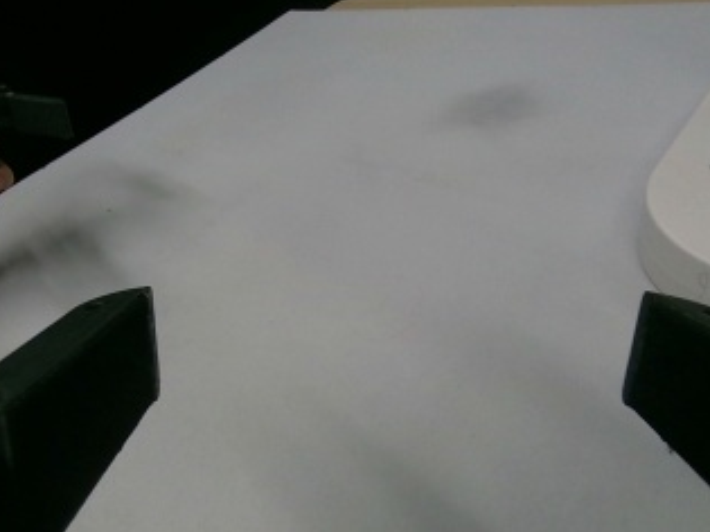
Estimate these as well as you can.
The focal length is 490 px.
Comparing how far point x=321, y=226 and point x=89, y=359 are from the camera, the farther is point x=321, y=226.
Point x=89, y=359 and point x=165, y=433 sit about 18 cm from each other.
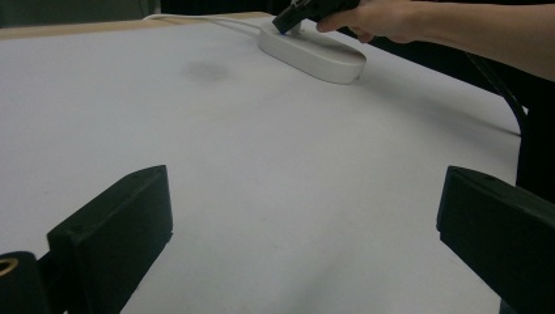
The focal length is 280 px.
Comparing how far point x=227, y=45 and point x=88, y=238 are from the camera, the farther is point x=227, y=45.
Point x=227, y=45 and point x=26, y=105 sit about 27 cm from each other.
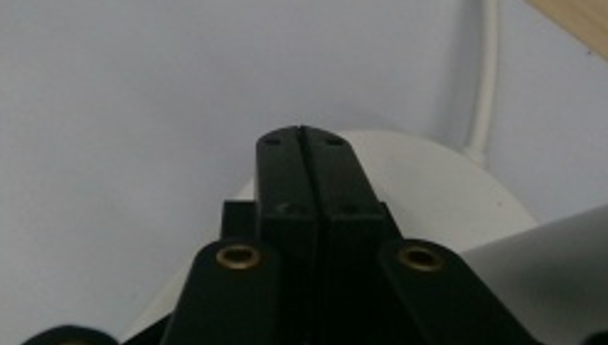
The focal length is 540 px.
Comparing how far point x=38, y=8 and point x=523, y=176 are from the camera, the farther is point x=523, y=176.
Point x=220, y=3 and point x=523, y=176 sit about 12 cm from each other.
